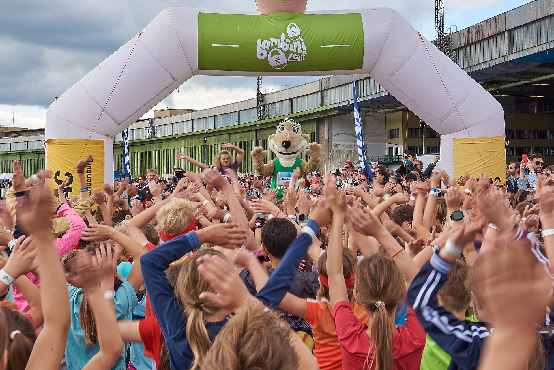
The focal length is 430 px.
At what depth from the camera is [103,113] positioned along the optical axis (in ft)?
26.8

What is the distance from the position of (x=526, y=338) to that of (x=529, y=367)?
47 centimetres

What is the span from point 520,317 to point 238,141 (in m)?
37.8

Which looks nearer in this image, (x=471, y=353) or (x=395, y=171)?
(x=471, y=353)

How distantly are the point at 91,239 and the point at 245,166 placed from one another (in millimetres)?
36180

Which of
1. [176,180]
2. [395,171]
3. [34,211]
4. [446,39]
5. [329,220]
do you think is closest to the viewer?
[34,211]

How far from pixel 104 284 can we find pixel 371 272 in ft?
3.65

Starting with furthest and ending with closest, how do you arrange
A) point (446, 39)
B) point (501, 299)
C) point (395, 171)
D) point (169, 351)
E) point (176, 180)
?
point (395, 171) → point (446, 39) → point (176, 180) → point (169, 351) → point (501, 299)

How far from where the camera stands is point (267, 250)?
2.78 metres

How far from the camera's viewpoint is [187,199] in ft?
10.7

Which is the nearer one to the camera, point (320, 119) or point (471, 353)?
point (471, 353)

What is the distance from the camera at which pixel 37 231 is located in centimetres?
142

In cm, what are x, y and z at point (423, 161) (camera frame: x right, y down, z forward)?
(570, -92, 1688)

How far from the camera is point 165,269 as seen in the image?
1753 millimetres

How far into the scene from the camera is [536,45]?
15.5m

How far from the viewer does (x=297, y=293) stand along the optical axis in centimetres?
256

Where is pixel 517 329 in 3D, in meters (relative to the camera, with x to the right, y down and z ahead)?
(0.52, 0.31, 0.93)

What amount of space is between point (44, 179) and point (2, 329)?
7.52 feet

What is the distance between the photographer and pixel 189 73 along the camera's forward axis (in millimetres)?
8445

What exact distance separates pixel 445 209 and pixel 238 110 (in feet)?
117

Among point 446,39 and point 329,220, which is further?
point 446,39

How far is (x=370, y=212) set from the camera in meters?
2.50

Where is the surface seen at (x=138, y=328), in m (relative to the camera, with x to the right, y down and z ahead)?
(-0.67, 0.69, 2.08)
